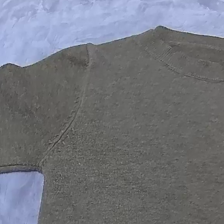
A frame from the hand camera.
The range from the camera to the small taupe knit sweater @ (183, 166) is 0.260 m.
From the look of it, the point at (147, 138) is 0.280 m from the camera.
From the small taupe knit sweater @ (183, 166) to the point at (45, 176) it is 0.161 m.
The point at (118, 152) has a depth from the camera of 0.274 m.
